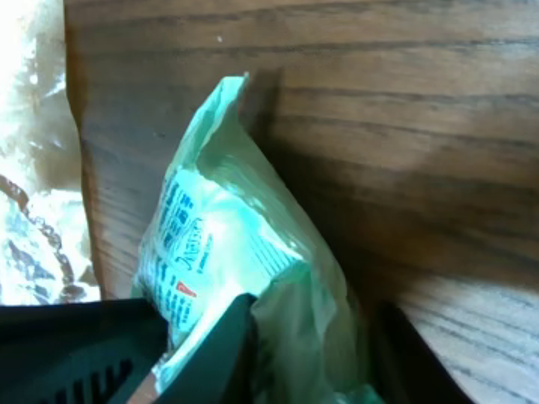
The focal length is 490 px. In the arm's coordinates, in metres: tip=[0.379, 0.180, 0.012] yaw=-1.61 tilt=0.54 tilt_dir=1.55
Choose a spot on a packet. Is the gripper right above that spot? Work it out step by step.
Packet: at (231, 244)
Spot straight below the gripper: (373, 265)
Error right in the image ~ -0.017 m
Error up in the image ~ 0.016 m
Image right, in the arm's axes = (cos(yaw), sin(yaw)) = (cos(-1.61), sin(-1.61)) = (-0.039, -0.999)
Image up, in the arm's axes = (-sin(yaw), cos(yaw)) = (0.999, -0.039)
Move = error right * image right + error up * image up = -0.017 * (-0.039, -0.999) + 0.016 * (0.999, -0.039) = (0.017, 0.016) m
Goal = tip + move = (0.379, 0.180) + (0.017, 0.016) = (0.396, 0.196) m
Length of the move = sqrt(0.017**2 + 0.016**2) = 0.023 m
Lined up (within 0.02 m)? 0.023 >= 0.02, so no
